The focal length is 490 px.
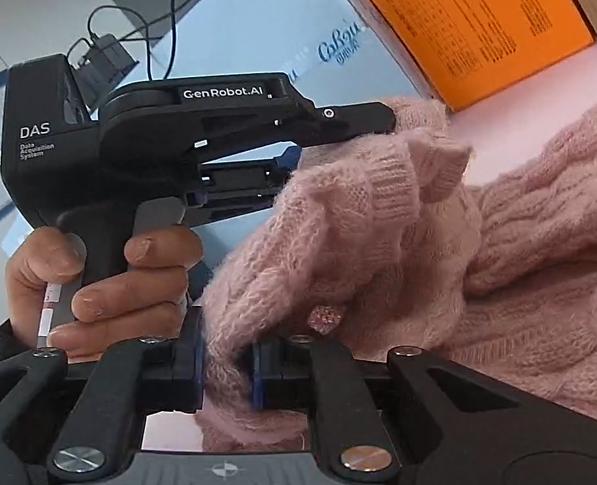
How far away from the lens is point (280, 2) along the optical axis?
0.475 metres

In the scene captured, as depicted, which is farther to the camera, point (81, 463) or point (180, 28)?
point (180, 28)

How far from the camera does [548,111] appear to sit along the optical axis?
374mm

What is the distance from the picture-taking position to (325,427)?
69 mm

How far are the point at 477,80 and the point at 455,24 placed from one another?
6.7cm

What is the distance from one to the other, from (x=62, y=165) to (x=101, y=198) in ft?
0.090

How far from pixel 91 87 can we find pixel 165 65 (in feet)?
0.775

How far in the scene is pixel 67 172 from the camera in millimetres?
190

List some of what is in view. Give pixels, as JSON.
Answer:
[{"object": "pink cable-knit sweater", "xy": [596, 320]}]

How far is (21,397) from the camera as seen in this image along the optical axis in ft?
0.220

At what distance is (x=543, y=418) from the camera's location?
2.72 inches

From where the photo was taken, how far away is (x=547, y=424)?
67mm

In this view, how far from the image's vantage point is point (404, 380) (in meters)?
0.084

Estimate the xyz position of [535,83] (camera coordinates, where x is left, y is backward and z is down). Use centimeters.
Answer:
(-24.6, -43.6, -15.4)

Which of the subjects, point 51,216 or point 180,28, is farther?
point 180,28

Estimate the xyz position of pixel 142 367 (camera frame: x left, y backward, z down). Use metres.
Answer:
(0.029, -0.087, 0.024)

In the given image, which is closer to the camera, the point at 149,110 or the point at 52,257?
the point at 149,110

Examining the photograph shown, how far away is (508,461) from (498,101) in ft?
1.580
